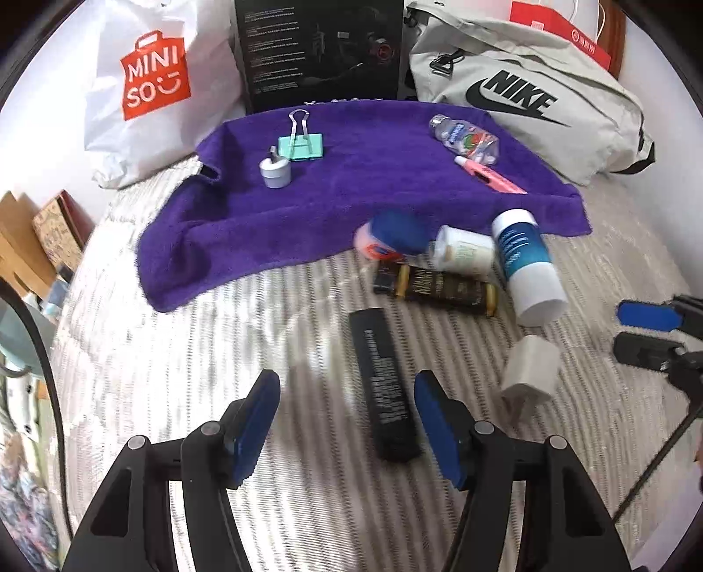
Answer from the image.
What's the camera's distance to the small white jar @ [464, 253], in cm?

Looking through the camera, the small white jar @ [464, 253] is about 14.4 centimetres away.

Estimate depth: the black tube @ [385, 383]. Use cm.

The range from the camera to the black tube @ [385, 383] is 12.6 centimetres.

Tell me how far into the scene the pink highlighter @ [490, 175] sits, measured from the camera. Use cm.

In this image, the depth of the pink highlighter @ [490, 175] is roughly 20.4 centimetres.

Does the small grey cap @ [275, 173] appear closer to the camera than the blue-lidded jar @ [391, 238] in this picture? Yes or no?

no

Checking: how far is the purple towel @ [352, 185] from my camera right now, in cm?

The z-distance from the camera to the purple towel @ [352, 185] is 20.5 centimetres.

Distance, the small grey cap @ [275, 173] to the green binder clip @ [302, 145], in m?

The small grey cap @ [275, 173] and the green binder clip @ [302, 145] are 0.059 metres apart.

